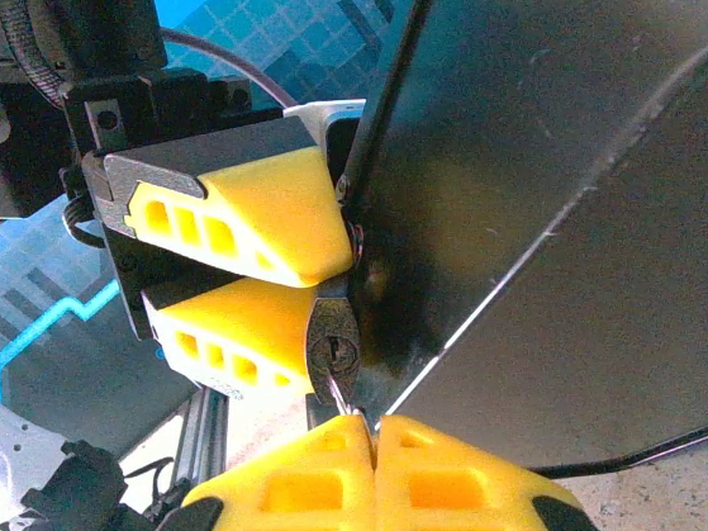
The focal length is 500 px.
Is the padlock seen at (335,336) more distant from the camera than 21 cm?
no
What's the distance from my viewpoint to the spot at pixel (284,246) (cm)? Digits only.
11.9
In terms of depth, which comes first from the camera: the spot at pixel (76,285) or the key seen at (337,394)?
key seen at (337,394)
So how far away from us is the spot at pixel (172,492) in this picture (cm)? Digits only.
57.8
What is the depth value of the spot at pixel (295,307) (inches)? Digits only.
5.8
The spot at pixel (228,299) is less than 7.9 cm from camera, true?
no
